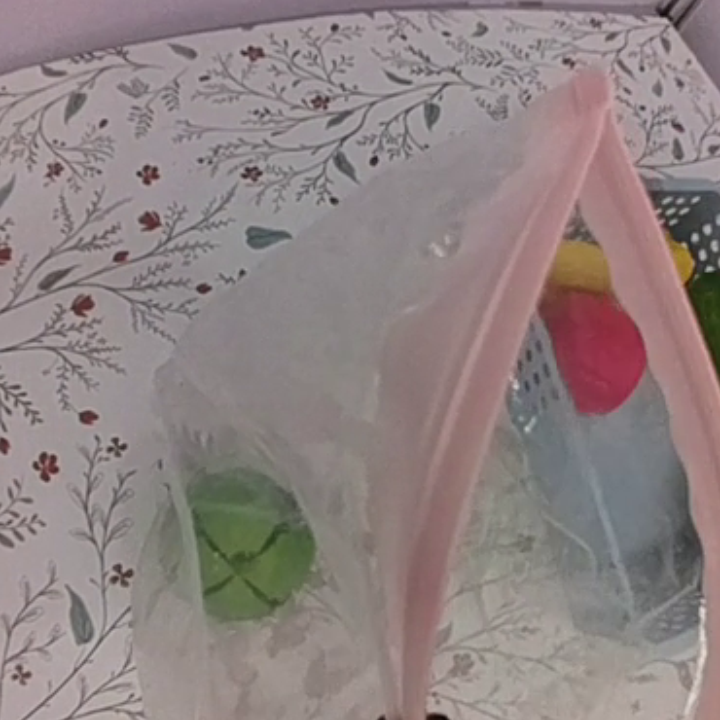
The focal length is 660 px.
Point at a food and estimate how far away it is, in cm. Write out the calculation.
Location: (253, 538)
Endpoints: (244, 470), (265, 616)
Size in pixels = √((265 - 244)² + (616 - 470)²) = 148 px
Physical size ≈ 8.6 cm
Depth = focal length · physical size / size in pixels = 660 · 8.6 / 148 = 38.4 cm
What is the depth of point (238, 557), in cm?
36.1
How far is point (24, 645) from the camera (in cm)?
31.9
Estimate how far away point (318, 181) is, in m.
0.456
